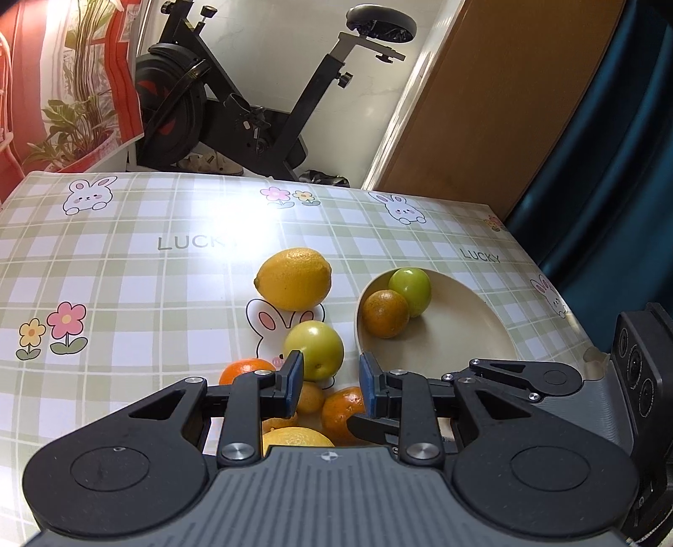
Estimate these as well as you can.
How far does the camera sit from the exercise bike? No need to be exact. 92 centimeters
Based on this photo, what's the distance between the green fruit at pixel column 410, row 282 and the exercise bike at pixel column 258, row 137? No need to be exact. 85 centimeters
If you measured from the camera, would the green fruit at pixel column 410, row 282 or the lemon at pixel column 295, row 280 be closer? the lemon
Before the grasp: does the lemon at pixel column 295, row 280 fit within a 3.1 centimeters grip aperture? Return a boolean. false
